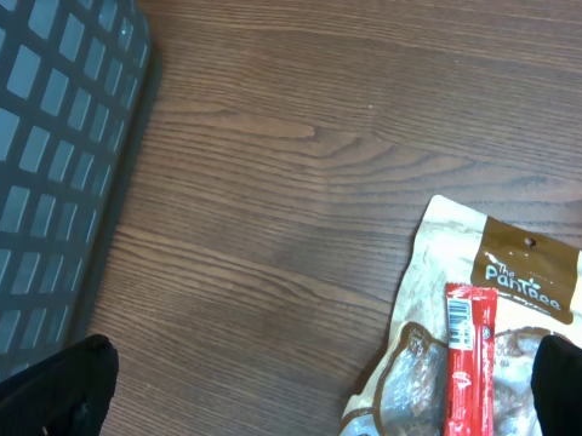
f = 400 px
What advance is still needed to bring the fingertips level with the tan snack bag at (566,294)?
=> 5.9 in
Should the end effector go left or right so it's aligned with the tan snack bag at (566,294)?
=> Right
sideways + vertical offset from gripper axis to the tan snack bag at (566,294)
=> 6.7 in to the right, 3.7 in down
